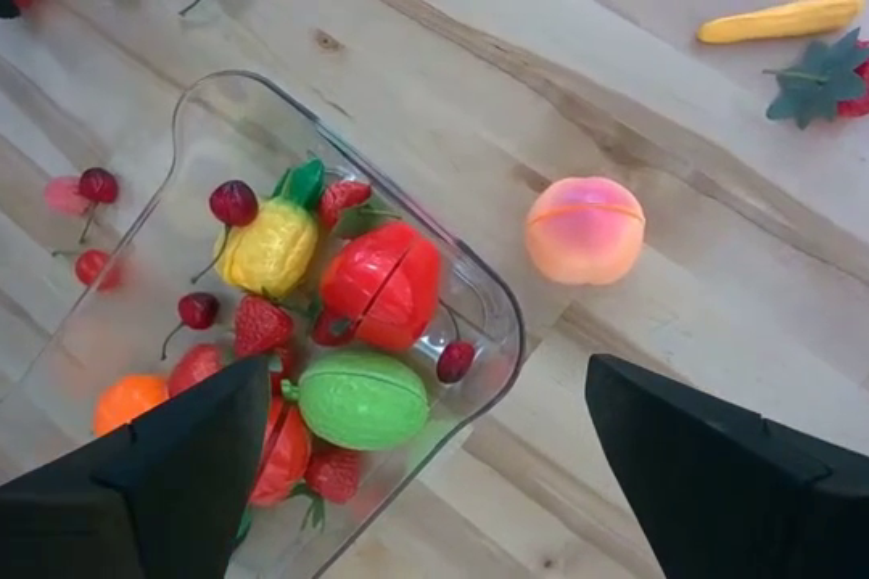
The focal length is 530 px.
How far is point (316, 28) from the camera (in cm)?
30.8
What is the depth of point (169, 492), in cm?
6.3
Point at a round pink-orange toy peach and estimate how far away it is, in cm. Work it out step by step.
Location: (586, 222)
Edges: (527, 230), (642, 230)
Apparent size = 642 - 527 = 115 px
Physical size ≈ 5.1 cm
Distance from the camera = focal length * physical size / apparent size = 530 * 5.1 / 115 = 23.5 cm
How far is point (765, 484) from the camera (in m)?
0.066
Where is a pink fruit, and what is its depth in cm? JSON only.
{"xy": [65, 200], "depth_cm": 32.9}
